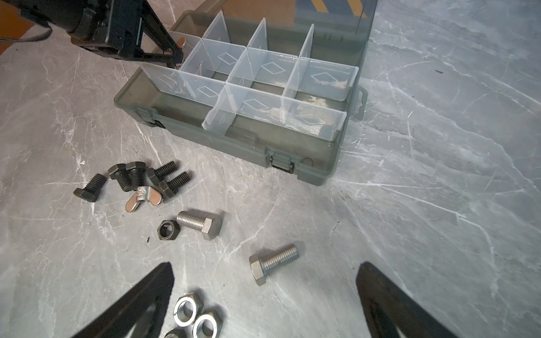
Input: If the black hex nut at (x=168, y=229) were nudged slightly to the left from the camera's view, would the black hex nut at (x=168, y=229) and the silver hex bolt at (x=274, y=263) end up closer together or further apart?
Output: further apart
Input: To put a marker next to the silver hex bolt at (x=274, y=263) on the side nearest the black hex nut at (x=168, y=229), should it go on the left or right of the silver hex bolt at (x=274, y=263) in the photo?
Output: left
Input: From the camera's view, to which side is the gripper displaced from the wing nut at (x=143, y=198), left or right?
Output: right
